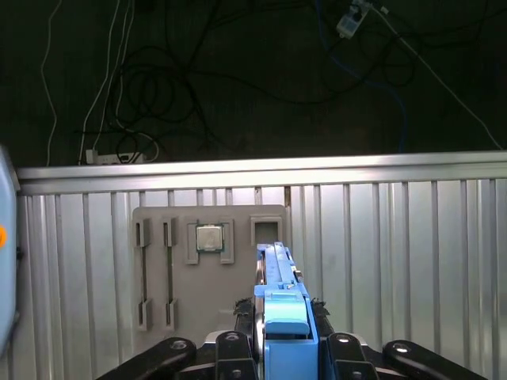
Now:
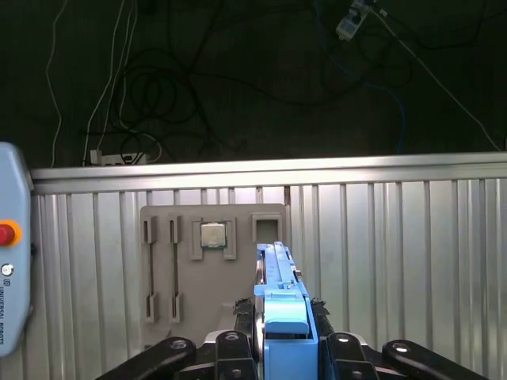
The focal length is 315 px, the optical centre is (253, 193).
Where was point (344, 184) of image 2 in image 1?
[348, 184]
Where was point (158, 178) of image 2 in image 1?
[151, 178]
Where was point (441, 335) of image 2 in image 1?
[450, 343]
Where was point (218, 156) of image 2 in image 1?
[216, 156]
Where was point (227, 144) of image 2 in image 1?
[226, 144]
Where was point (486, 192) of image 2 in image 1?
[496, 193]
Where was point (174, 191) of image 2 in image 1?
[169, 191]
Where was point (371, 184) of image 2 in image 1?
[376, 184]
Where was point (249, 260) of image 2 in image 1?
[247, 264]
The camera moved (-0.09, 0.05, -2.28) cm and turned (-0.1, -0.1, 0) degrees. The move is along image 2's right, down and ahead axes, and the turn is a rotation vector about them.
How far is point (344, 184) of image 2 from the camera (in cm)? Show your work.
Match in image 1: (348, 184)
Lens distortion: small
Corrected for the turn = (348, 184) rotated by (0.1, 0.1, 0) degrees = (349, 183)
Disparity in x = 349 − 344 = 5 px, too small to triangulate
Depth by eye ≈ 44.6 cm
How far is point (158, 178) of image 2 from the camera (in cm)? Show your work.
Match in image 1: (151, 178)
Lens distortion: small
Corrected for the turn = (151, 178) rotated by (0.1, 0.1, 0) degrees = (152, 177)
Disparity in x = 152 − 158 = -6 px, too small to triangulate
Depth by eye ≈ 45.1 cm
